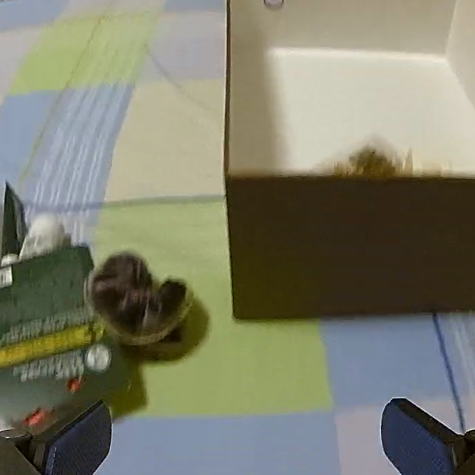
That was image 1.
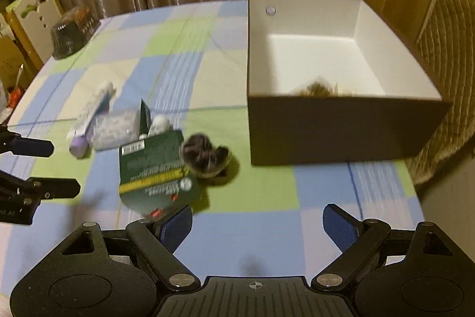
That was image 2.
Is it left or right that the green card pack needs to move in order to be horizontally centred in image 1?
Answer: Right
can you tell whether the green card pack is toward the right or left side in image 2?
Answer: Left
